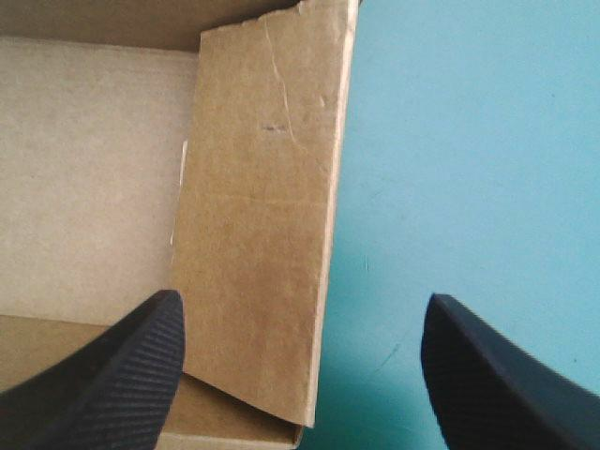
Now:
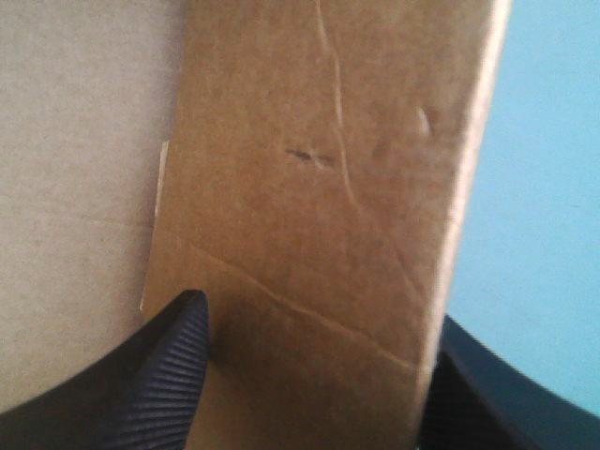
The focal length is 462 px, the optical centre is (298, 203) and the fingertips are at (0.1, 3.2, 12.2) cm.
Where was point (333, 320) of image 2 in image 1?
[289, 200]
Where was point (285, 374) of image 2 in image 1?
[267, 235]
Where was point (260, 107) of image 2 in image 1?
[245, 110]
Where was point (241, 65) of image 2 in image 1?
[233, 91]
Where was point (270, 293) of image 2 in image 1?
[256, 200]
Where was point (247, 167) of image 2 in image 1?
[240, 141]
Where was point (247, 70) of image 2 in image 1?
[237, 93]
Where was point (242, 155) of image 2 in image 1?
[236, 136]
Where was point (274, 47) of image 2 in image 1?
[251, 80]
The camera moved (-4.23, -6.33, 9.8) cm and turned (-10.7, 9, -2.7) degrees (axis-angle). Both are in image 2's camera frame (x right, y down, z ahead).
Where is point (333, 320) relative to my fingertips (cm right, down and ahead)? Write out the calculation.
Match in image 1: (289, 200)
Lens distortion: small
With the camera's turn undone = (289, 200) rotated by (10.7, -9, 2.7) degrees = (217, 110)
Shift in y = 110 - 320 = -210 px
Pixels from centre = 110 - 203 = -93 px
Depth = (focal length × move down - pixels from centre × move ahead) / shift = (462 × (-6.33) - (-93) × 9.8) / (-210) = (-2924.46 - (-911.4)) / (-210) = -2013.06 / (-210) = 9.6 cm
Right of the camera = (x - centre x) × depth / focal length = (333 - 298) × 9.6 / 462 = 0.7 cm
Down from the camera = (y - centre y) × depth / focal length = (320 - 203) × 9.6 / 462 = 2.4 cm
Offset = (right, down, depth) - fingertips = (0.7, 2.4, 9.6) - (0.1, 3.2, 12.2) = (0.6, -0.8, -2.6) cm
Is that point where the fingertips would close? maybe
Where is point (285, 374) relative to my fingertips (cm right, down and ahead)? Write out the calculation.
Match in image 1: (267, 235)
Lens distortion: small
With the camera's turn undone = (267, 235) rotated by (10.7, -9, 2.7) degrees = (193, 145)
Shift in y = 145 - 374 = -229 px
Pixels from centre = 145 - 203 = -58 px
Depth = (focal length × move down - pixels from centre × move ahead) / shift = (462 × (-6.33) - (-58) × 9.8) / (-229) = (-2924.46 - (-568.4)) / (-229) = -2356.06 / (-229) = 10.3 cm
Right of the camera = (x - centre x) × depth / focal length = (285 - 298) × 10.3 / 462 = -0.3 cm
Down from the camera = (y - centre y) × depth / focal length = (374 - 203) × 10.3 / 462 = 3.8 cm
Offset = (right, down, depth) - fingertips = (-0.3, 3.8, 10.3) - (0.1, 3.2, 12.2) = (-0.4, 0.6, -1.9) cm
Is that point where the fingertips would close? yes
